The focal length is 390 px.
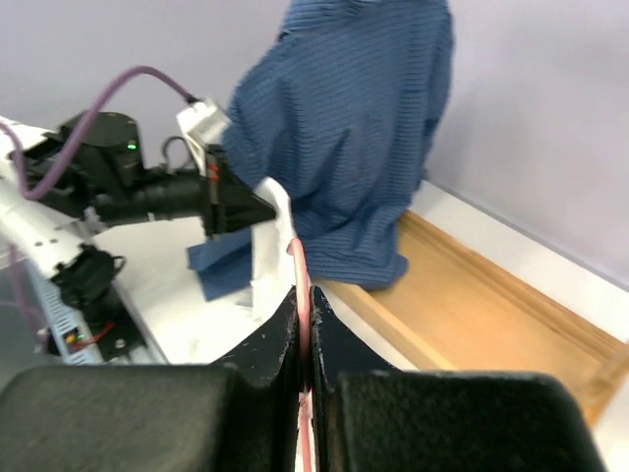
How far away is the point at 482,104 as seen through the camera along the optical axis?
0.787 m

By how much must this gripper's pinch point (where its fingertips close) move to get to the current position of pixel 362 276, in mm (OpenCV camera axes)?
(86, 44, 514)

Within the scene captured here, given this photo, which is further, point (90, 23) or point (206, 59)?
point (206, 59)

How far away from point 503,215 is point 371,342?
1.514 ft

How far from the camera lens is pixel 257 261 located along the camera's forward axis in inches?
22.86

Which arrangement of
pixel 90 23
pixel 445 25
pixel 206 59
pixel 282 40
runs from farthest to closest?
1. pixel 206 59
2. pixel 90 23
3. pixel 445 25
4. pixel 282 40

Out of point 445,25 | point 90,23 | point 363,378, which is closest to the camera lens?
point 363,378

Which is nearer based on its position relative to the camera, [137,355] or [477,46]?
[137,355]

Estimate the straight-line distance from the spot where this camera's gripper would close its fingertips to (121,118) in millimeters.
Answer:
332

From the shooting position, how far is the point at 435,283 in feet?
2.353

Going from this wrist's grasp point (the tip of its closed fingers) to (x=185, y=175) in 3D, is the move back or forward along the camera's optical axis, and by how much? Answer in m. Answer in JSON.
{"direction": "forward", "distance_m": 0.283}

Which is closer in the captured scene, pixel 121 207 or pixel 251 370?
pixel 251 370

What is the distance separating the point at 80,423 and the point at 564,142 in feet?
2.763

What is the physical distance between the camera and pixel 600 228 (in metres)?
0.719

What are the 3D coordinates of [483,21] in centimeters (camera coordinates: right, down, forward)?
(31.4, -40.6, 70.9)

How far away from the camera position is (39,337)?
65.3 centimetres

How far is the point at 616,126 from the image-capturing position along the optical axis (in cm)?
62.5

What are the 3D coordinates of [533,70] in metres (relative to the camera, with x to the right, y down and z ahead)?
(0.392, -0.303, 0.683)

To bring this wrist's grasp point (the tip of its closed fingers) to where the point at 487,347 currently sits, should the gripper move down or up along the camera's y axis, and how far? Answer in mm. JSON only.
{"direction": "down", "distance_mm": 156}

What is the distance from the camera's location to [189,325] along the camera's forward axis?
0.672 metres

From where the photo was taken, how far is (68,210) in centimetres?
41.1

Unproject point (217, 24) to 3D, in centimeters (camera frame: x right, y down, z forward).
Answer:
(-21.3, -47.3, 83.9)

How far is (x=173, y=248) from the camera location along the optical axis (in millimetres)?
811

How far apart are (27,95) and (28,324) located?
1.347 ft

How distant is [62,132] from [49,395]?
416mm

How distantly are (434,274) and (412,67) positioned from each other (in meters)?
0.370

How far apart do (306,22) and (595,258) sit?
2.297 feet
